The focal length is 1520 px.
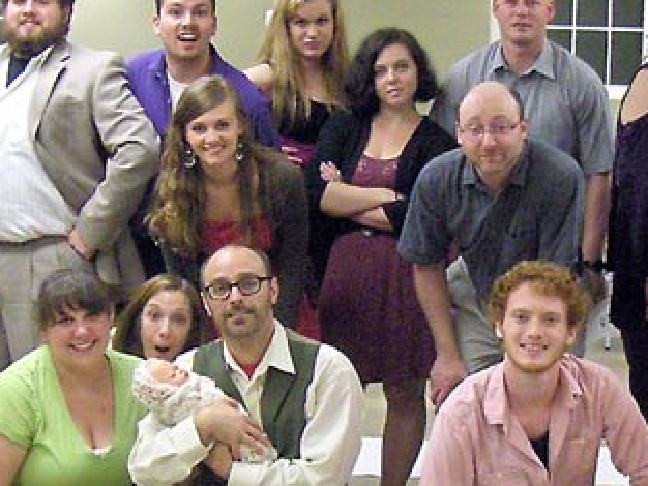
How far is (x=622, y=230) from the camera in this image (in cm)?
369

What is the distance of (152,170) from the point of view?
3818mm

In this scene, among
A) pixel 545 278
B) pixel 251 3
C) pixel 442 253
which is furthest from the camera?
pixel 251 3

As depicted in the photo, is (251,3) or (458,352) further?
(251,3)

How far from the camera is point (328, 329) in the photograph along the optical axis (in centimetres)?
392

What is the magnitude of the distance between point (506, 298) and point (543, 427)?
280mm

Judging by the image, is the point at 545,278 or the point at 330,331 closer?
the point at 545,278

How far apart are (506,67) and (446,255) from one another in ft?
1.81

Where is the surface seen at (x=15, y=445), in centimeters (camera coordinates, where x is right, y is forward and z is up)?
(-63, 312, -41)

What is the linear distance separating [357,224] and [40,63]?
0.89 m

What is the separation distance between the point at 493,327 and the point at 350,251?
0.53 meters

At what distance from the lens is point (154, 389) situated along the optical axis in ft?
10.0

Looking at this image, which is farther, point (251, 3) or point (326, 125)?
point (251, 3)

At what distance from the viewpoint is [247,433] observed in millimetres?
3061

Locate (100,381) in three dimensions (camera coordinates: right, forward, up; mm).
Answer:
(-476, 3252, -296)

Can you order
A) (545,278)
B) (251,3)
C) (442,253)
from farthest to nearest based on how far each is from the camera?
(251,3)
(442,253)
(545,278)

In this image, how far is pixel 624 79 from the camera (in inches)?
398

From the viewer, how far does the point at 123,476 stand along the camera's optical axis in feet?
10.5

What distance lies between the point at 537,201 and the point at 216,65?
1.03 meters

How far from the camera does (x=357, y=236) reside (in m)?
3.87

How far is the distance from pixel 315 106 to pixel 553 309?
121 cm

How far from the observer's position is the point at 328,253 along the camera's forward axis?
3.99 m

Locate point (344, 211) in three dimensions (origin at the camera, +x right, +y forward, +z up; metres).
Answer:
(0.05, 3.83, 0.08)
